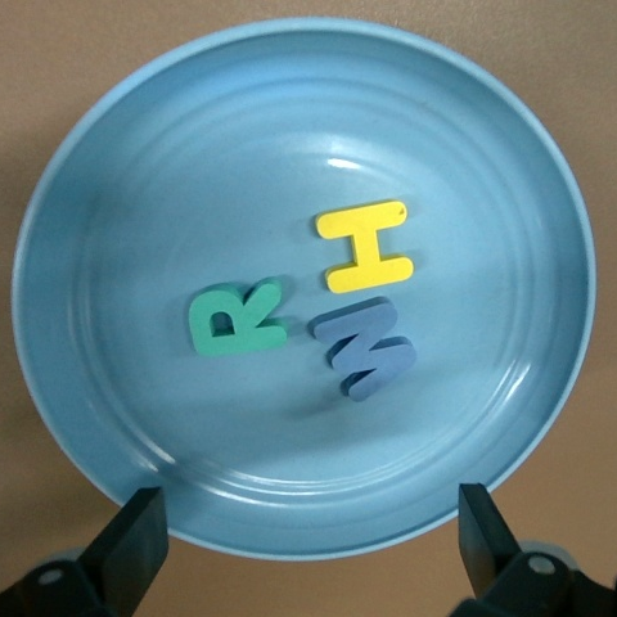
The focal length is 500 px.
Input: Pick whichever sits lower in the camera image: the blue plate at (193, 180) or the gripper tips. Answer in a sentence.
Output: In the camera image, the gripper tips appear lower than the blue plate at (193, 180).
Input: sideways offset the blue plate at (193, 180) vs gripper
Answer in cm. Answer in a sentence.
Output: With respect to the gripper tips, the lateral displacement of the blue plate is 4.0 cm to the left.
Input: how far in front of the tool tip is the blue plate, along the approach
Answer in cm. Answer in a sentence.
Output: Along the gripper's pointing direction, the blue plate lies ahead of the fingertips by 1.4 cm.
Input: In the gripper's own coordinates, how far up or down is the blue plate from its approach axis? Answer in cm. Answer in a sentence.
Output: Aligning the fingers with the blue plate, as seen in the wrist camera, takes a vertical move of 10.2 cm up.
